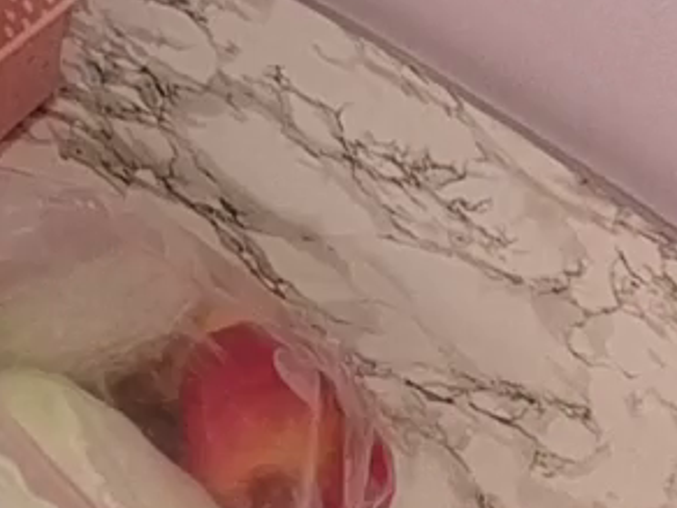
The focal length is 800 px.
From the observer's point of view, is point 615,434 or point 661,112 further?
point 661,112

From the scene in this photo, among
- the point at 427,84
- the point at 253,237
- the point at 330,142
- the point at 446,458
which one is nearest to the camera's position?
the point at 446,458

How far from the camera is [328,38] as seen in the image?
1.857ft

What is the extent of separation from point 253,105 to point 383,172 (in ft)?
0.31

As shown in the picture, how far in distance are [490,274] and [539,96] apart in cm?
16.1

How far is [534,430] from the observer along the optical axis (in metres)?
0.46

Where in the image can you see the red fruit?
(246, 416)

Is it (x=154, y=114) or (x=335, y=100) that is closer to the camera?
(x=154, y=114)

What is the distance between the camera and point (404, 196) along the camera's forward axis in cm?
51.1

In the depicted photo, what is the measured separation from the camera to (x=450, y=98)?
57.2 cm

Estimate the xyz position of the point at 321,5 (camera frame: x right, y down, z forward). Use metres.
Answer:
(-0.011, -0.193, 0.606)

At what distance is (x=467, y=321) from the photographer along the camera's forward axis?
478mm

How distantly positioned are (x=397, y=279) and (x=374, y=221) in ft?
0.14

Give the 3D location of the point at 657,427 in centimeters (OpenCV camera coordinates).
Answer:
(20.8, 11.1, 48.5)

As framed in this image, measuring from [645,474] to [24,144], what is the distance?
1.408 ft

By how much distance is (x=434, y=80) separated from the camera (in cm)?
57.8

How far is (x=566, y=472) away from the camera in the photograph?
44.9 centimetres

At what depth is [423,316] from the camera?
1.541 feet
